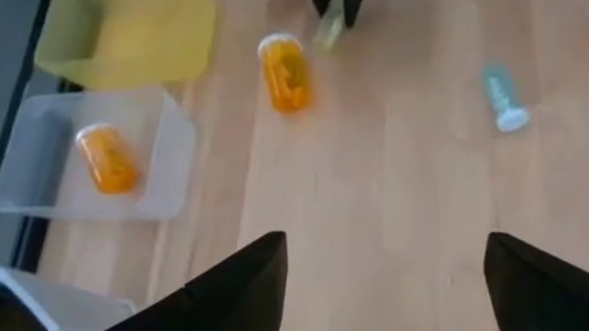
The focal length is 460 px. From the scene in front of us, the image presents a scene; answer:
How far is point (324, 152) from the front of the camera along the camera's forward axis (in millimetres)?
452

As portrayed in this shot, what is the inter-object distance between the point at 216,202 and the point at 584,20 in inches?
15.61

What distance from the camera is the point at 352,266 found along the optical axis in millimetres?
400

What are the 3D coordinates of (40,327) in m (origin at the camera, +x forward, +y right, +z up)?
(0.339, -0.179, -0.115)

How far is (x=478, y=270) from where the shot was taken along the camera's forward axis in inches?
14.24

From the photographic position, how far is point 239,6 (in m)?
0.563

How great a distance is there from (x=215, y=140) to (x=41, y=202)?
21.0 cm

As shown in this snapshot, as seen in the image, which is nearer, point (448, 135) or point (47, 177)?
point (448, 135)

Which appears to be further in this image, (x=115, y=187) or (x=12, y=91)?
(x=12, y=91)

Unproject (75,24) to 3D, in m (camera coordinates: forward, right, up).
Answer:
(0.595, -0.266, 0.172)

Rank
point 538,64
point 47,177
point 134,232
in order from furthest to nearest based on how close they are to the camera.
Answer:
point 47,177 → point 134,232 → point 538,64

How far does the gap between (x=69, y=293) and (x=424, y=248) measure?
11.63 inches

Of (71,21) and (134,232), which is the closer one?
(134,232)

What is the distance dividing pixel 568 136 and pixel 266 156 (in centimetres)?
28.3

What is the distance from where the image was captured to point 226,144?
0.495m

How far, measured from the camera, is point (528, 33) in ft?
1.382

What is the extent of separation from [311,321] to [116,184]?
0.826ft

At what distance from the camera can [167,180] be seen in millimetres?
459

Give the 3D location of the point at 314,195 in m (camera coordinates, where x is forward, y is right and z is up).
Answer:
(0.438, 0.020, -0.029)

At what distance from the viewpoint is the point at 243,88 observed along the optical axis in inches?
20.30

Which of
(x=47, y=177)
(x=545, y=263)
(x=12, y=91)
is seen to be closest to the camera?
(x=545, y=263)

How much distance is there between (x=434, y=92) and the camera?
434 mm

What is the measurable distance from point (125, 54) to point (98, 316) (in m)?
0.342
